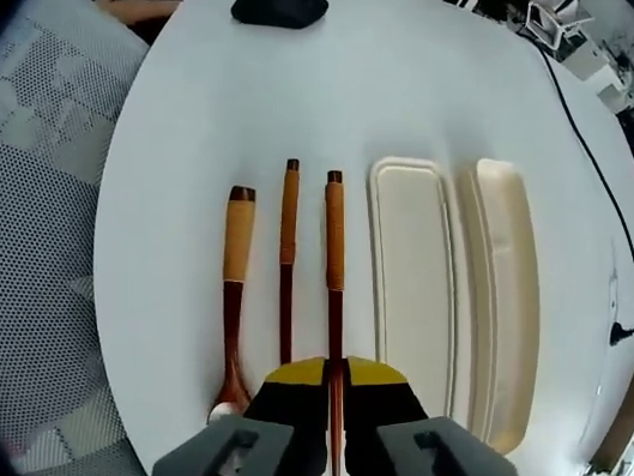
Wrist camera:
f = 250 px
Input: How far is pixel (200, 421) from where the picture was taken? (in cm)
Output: 12.1 cm.
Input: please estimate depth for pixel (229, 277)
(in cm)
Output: 13.3 cm.
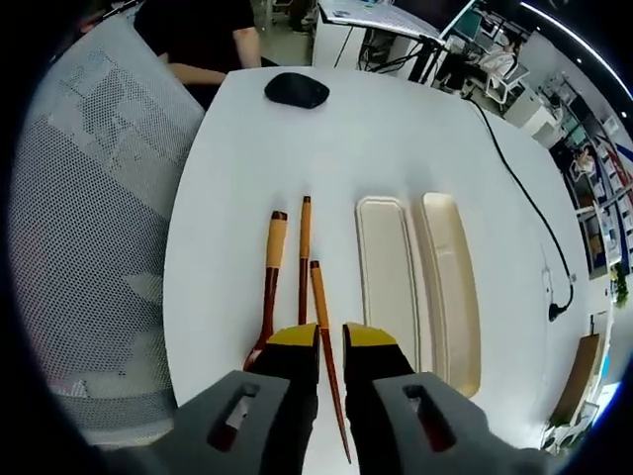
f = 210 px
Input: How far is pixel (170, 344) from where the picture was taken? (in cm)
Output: 14.0 cm.
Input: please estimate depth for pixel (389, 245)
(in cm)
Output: 20.3 cm.
